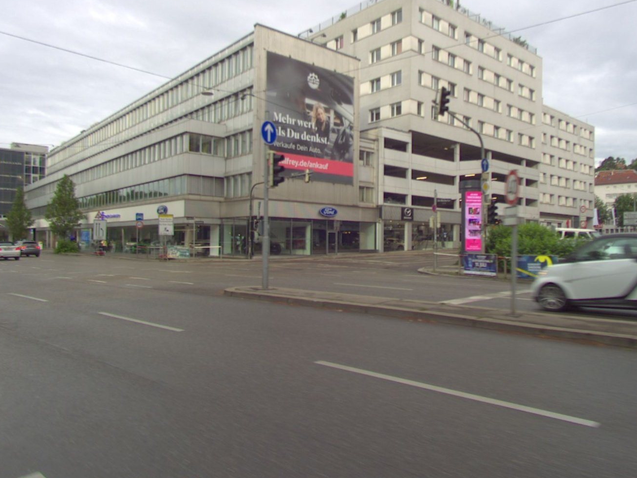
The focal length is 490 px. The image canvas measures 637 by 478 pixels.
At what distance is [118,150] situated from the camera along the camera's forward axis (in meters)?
54.3

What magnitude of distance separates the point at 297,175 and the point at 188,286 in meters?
20.7

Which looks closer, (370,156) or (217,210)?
(217,210)

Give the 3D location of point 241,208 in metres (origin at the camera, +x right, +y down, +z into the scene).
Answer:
(-6.39, -2.45, 40.40)

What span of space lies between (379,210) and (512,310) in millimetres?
38905

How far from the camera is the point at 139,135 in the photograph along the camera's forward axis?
60033 mm

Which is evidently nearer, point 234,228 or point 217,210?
point 217,210

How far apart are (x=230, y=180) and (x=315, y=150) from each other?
816 centimetres

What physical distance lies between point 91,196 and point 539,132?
62.2 meters

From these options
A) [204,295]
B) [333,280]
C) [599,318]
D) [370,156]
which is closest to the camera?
[599,318]

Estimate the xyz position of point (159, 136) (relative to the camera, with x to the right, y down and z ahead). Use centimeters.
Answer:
(-1491, -934, 4556)

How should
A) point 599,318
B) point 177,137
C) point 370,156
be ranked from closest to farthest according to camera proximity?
1. point 599,318
2. point 177,137
3. point 370,156

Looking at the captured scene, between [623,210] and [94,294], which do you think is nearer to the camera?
[94,294]

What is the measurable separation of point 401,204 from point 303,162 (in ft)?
46.2

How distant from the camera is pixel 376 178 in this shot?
1919 inches

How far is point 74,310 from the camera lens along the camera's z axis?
10.5 m

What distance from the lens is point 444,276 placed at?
2222cm

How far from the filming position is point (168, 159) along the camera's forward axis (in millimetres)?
43885

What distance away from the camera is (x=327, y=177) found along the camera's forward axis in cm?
4422

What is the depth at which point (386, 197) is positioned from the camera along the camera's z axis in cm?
5288

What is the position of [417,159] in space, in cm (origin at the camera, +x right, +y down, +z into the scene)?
(1062, -830, 5204)

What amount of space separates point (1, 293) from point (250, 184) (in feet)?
90.9

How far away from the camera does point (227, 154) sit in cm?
4372
